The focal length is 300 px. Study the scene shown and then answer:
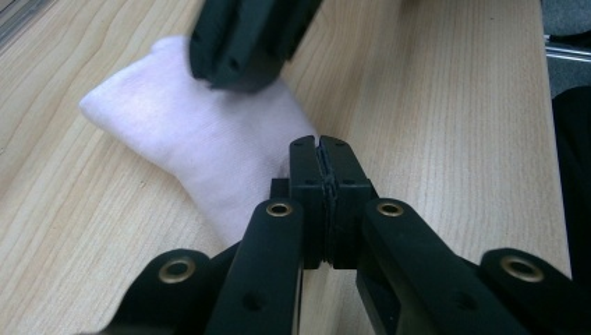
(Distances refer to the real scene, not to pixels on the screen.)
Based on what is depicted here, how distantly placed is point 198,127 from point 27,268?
8.6cm

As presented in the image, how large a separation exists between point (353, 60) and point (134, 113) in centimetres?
10.2

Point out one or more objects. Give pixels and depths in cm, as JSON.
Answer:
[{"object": "small pale pink sock", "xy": [194, 140], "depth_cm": 10.3}]

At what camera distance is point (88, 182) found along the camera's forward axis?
12.9cm

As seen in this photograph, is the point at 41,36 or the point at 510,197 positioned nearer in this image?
the point at 510,197

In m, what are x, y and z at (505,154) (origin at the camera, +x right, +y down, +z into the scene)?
(0.084, -0.005, 0.121)

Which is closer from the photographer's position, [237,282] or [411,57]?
[237,282]

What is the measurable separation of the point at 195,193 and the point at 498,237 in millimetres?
106

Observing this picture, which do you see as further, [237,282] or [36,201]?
[36,201]

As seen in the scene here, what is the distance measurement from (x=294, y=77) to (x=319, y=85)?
0.044 feet

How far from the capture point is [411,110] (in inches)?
5.26

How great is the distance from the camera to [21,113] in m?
0.149

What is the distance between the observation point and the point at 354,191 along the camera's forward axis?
0.071m

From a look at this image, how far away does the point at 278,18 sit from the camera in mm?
81

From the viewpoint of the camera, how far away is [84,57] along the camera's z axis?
165 mm

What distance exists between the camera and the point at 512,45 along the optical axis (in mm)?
147

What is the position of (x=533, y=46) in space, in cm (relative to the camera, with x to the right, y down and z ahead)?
(11.5, -5.9, 14.6)

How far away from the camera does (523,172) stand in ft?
0.384
